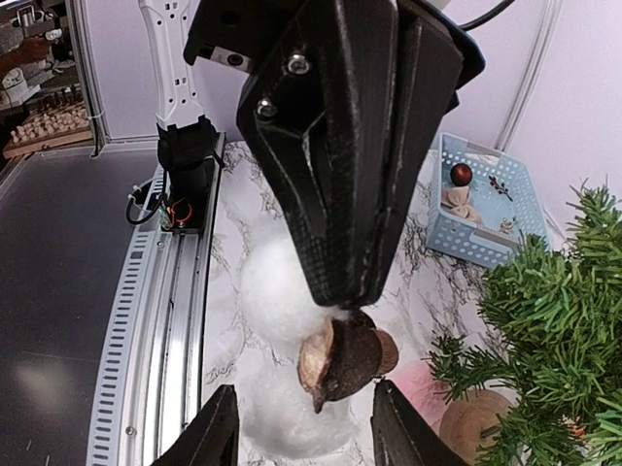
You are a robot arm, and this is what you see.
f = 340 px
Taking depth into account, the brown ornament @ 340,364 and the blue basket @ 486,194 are 0.689m apart.
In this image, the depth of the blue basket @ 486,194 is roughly 0.638m.
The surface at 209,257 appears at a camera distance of 0.469m.
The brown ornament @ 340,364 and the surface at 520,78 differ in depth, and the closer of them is the brown ornament @ 340,364.
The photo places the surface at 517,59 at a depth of 0.656m.
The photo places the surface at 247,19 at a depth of 0.096m.
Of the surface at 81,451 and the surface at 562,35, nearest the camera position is the surface at 81,451.
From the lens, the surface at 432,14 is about 0.088m away.
